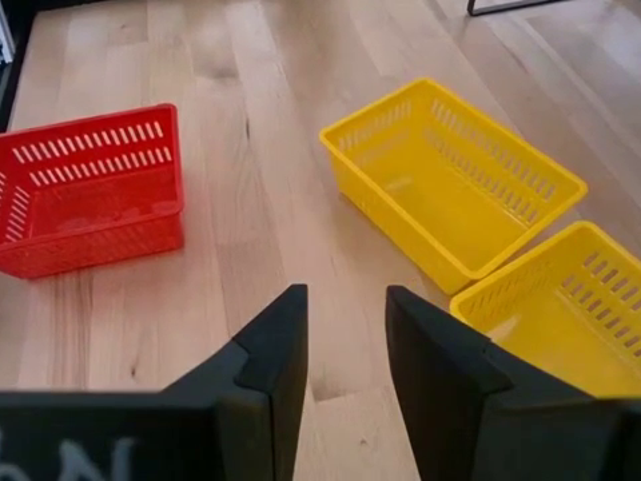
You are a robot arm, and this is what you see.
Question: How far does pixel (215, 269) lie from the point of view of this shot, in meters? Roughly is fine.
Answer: 0.32

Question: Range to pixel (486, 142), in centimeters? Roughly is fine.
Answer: 33

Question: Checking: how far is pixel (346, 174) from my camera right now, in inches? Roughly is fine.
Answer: 13

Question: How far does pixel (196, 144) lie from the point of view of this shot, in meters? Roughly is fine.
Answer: 0.40

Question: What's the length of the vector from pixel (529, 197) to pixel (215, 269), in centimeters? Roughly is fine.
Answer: 24

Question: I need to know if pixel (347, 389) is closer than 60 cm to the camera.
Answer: Yes.

